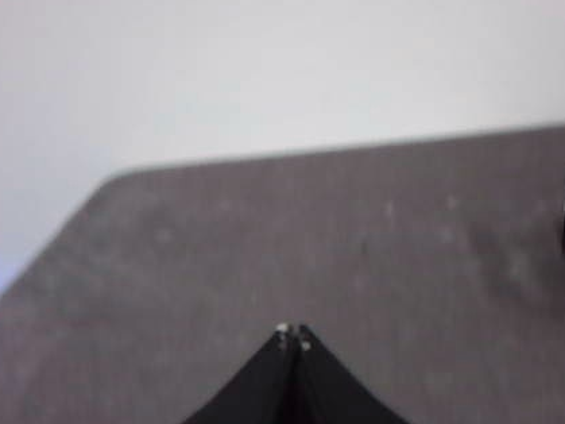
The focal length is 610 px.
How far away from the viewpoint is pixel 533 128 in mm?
764

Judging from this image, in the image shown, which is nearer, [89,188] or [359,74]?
[359,74]

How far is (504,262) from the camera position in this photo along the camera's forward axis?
1.669 ft

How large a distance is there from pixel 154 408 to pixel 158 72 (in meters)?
0.487

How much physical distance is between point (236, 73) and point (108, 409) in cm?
47.8

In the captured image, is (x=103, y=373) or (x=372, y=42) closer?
(x=103, y=373)

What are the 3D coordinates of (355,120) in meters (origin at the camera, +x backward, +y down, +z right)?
(-0.796, -0.118, 0.095)

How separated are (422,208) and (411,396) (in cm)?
26.1

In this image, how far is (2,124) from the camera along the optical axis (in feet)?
2.691

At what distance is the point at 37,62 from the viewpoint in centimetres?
78.4

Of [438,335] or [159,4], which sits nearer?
[438,335]

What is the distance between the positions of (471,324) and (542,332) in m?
0.048

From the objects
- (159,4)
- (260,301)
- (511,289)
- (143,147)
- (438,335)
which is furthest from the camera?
(143,147)

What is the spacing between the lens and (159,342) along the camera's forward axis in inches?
18.80

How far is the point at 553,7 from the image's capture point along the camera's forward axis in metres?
0.726

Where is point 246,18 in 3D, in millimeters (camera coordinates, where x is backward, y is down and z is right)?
(-750, -235, -44)

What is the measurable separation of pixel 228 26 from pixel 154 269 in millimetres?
335

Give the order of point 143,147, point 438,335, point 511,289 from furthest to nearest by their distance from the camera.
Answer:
1. point 143,147
2. point 511,289
3. point 438,335

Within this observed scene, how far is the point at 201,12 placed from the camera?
2.459 ft

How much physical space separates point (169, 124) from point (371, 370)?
1.638ft

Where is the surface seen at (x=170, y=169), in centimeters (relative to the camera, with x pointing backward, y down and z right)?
(-82.0, -5.7, -14.9)

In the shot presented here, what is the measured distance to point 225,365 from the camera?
0.442 meters

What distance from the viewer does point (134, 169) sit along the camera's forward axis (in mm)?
841
